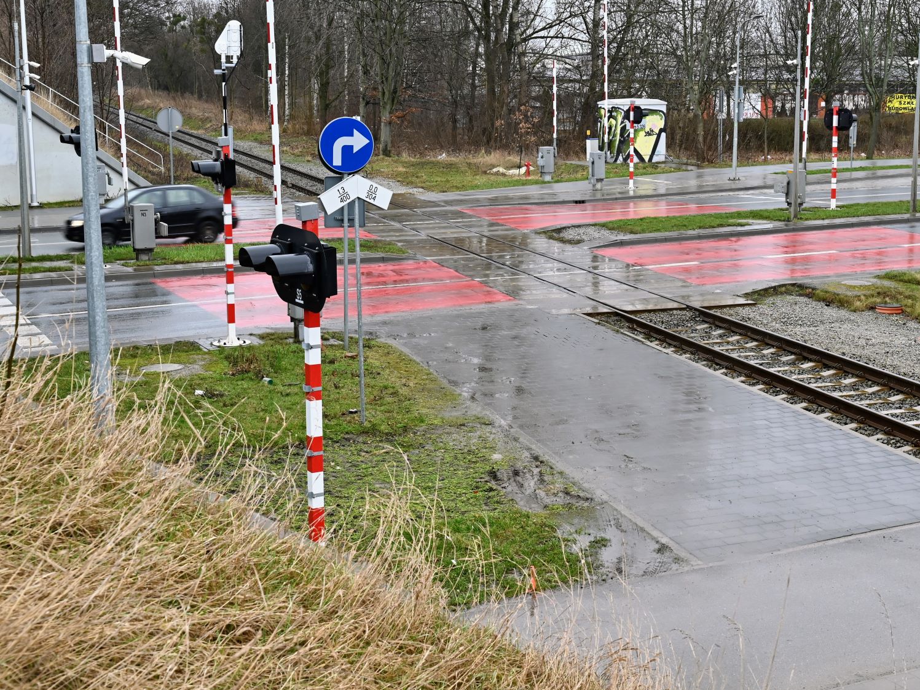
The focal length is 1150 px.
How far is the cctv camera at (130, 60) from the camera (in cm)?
1189.8
